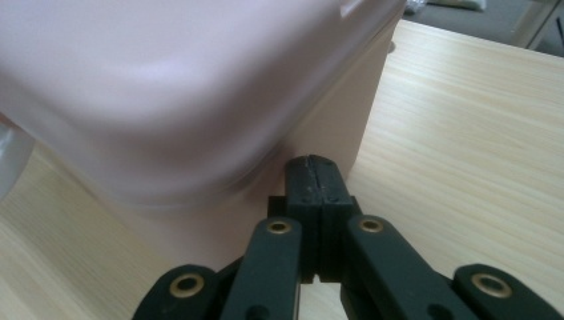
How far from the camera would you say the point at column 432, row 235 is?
That's 19 centimetres.
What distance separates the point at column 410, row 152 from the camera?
It's 24 centimetres away.
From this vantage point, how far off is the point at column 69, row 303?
17 centimetres from the camera.
